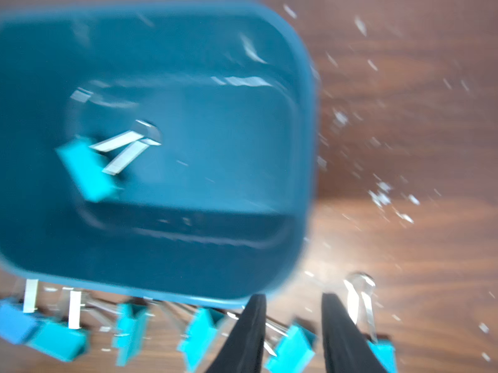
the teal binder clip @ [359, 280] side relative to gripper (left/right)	right
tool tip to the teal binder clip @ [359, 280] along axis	2.7 in
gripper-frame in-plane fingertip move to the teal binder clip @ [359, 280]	2.5 in to the right, 2.4 in down
